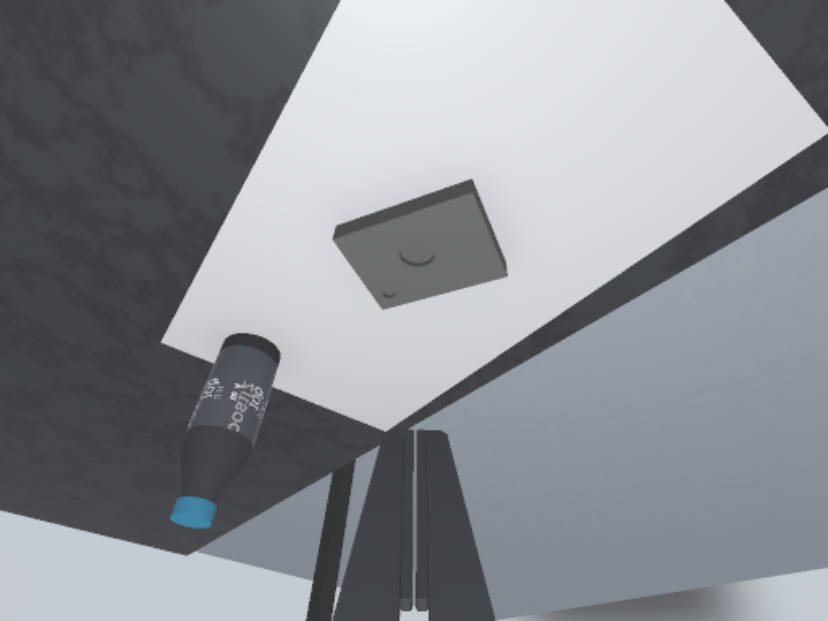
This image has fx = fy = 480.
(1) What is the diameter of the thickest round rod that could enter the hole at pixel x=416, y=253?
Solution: roughly 2.6cm
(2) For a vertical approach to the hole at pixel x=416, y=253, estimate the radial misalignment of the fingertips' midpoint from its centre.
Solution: roughly 12.1cm
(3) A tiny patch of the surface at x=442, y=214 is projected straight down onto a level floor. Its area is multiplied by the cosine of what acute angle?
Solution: roughly 1°
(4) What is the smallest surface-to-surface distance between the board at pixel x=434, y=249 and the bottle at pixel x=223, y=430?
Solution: roughly 13.2cm
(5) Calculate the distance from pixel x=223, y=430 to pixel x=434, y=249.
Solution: roughly 22.4cm
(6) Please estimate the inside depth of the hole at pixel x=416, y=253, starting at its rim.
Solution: roughly 0.4cm
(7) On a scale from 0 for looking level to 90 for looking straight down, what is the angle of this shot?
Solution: roughly 42°
